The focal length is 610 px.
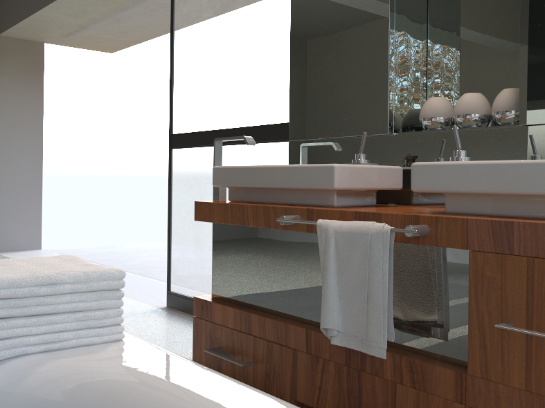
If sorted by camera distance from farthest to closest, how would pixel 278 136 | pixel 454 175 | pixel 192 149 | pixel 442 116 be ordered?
pixel 192 149 > pixel 278 136 > pixel 442 116 > pixel 454 175

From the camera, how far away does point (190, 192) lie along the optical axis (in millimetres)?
6226

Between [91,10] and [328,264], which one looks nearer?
[328,264]

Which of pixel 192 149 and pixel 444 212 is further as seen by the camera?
pixel 192 149

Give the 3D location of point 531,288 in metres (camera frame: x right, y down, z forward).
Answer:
(0.61, 0.20, 1.42)

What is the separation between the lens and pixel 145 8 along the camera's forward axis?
5433 millimetres

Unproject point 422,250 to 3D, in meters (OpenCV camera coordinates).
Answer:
(0.42, 0.13, 1.73)

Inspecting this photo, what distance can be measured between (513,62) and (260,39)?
3.70 meters

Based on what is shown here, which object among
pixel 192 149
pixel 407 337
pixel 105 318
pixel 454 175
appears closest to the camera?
pixel 105 318

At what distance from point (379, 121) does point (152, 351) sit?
1.56 metres

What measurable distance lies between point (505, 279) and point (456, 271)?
0.61 feet

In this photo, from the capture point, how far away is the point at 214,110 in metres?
5.99

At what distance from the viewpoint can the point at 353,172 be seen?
207 cm

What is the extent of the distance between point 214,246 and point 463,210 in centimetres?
119

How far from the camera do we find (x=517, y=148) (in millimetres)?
1933

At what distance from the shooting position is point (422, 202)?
2238 millimetres

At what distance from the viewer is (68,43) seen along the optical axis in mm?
6955

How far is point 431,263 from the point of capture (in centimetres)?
171

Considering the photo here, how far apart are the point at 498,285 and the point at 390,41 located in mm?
1186

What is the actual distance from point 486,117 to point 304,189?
69cm

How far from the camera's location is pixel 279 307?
2242 millimetres

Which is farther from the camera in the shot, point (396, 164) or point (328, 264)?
point (396, 164)

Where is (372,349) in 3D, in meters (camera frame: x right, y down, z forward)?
(0.27, 0.40, 1.70)
